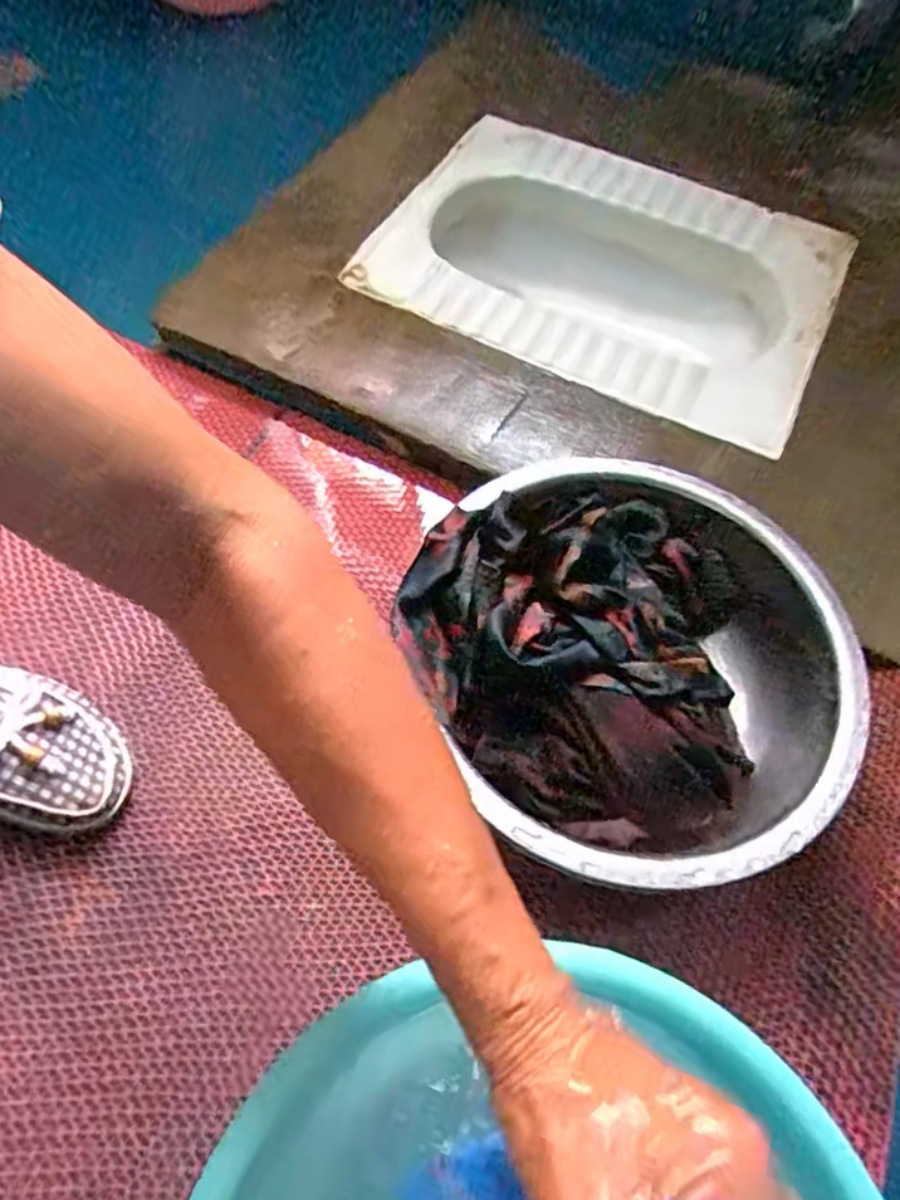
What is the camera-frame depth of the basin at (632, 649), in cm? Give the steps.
Opposite edges: (414, 673), (868, 676)
True span across the line of sight: about 33.1 cm
Apparent span = sqrt((868 - 414)^2 + (676 - 673)^2) = 454 px
Focal length: about 720 px
Depth = focal length * true span / apparent span = 720 * 33.1 / 454 = 52.5 cm
